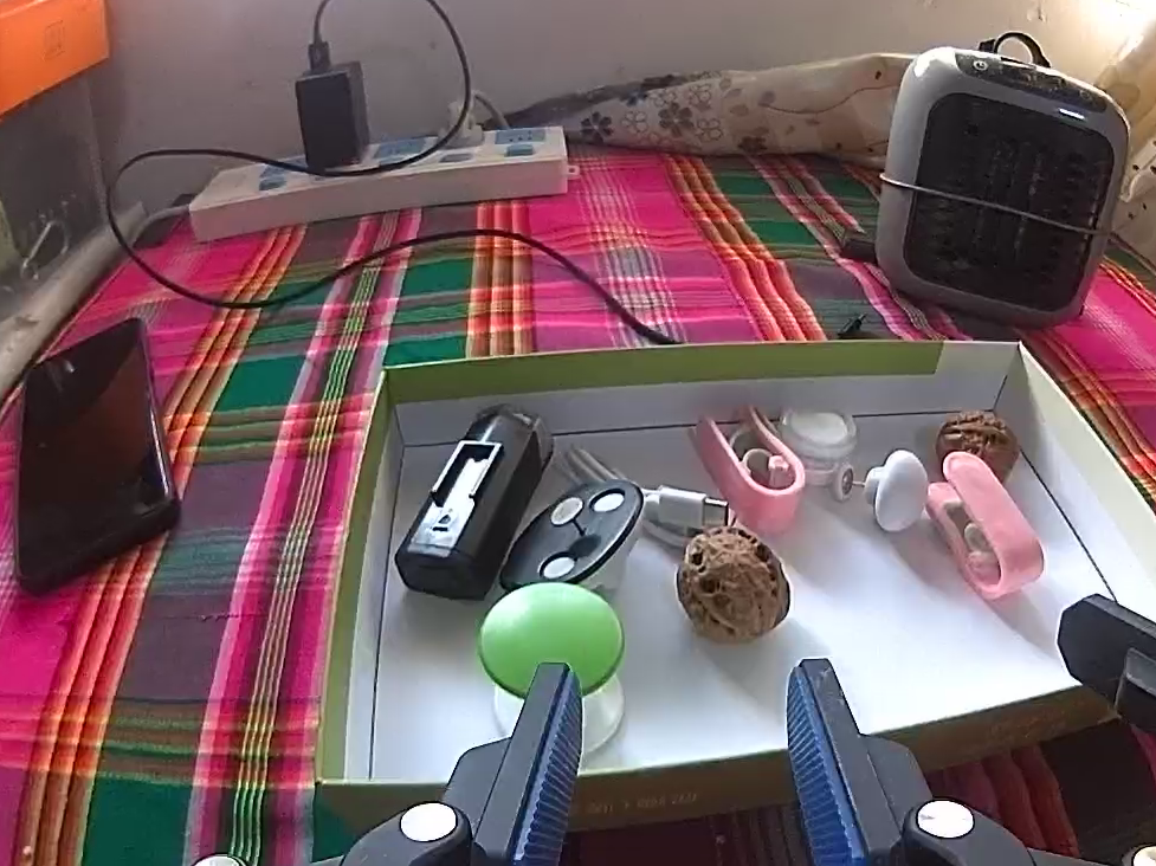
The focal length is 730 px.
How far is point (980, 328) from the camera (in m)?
0.343
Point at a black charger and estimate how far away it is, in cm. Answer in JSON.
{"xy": [476, 498], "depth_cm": 20.4}
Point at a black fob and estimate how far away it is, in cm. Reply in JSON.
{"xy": [573, 534], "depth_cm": 20.3}
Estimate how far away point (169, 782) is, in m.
0.153
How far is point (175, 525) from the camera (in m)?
0.217
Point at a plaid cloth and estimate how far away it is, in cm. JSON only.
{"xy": [91, 758], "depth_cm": 15.1}
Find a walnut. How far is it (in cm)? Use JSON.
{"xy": [733, 581], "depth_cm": 18.6}
